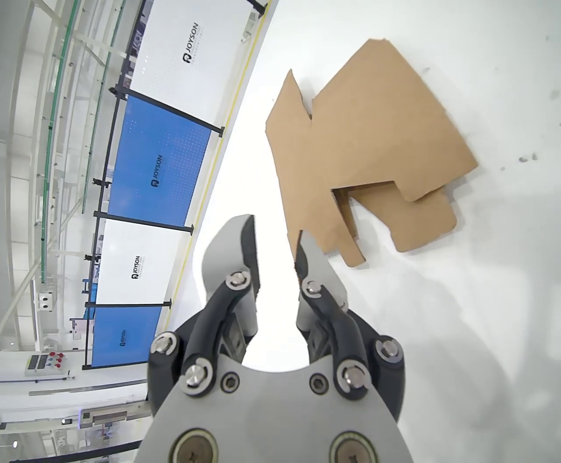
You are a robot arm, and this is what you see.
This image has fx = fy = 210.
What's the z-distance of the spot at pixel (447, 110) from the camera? 4.8 inches.
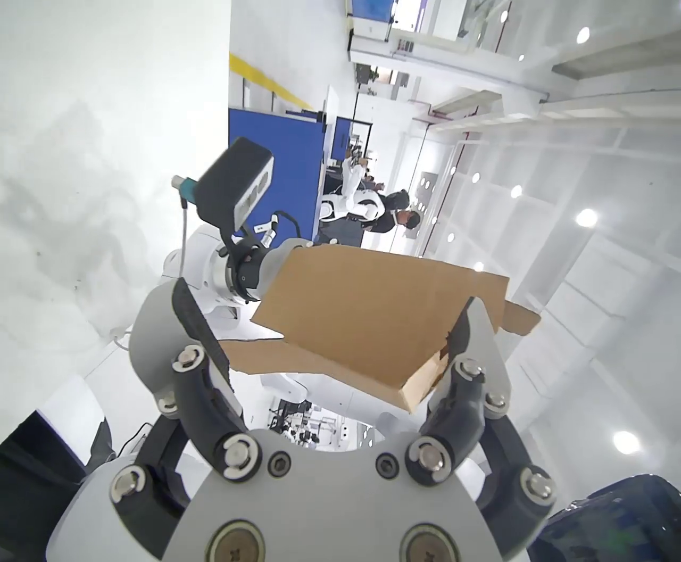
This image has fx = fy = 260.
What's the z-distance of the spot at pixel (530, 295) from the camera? 191.8 inches.
